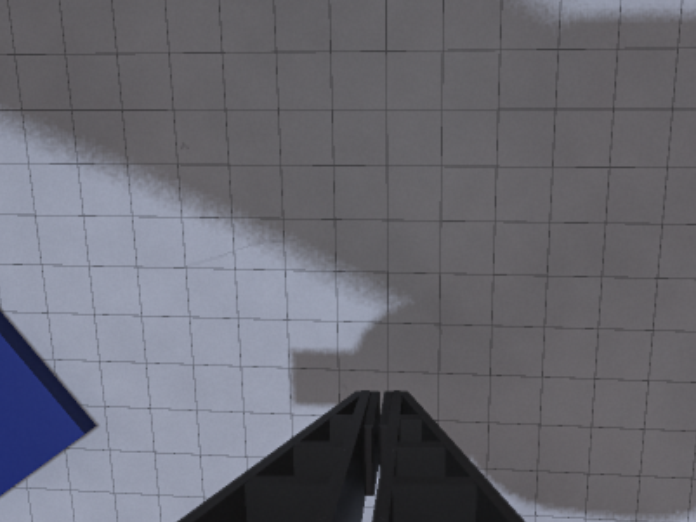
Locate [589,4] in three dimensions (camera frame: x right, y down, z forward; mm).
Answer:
(64, -68, 137)

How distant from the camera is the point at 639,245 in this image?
0.475ft

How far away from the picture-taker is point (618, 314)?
0.15 m

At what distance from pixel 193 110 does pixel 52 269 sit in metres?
0.07

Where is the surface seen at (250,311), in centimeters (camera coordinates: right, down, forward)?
(-2.9, 1.6, 17.3)

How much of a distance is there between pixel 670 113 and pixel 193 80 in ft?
0.44

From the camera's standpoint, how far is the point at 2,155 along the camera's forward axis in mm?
181

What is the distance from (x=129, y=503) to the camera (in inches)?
7.70

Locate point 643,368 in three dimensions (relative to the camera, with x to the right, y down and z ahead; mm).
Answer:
(87, 32, 150)

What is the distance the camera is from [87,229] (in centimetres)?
18.0

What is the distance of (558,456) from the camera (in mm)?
161

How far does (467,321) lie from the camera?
0.16 m

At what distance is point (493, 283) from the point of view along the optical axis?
0.511 feet

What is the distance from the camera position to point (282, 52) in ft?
0.52
